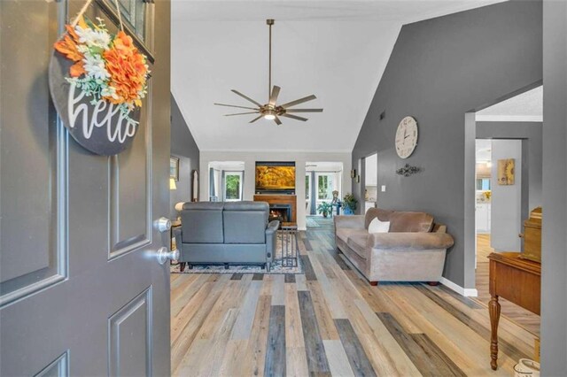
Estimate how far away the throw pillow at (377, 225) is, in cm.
384.3
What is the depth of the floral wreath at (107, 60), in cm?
60.2
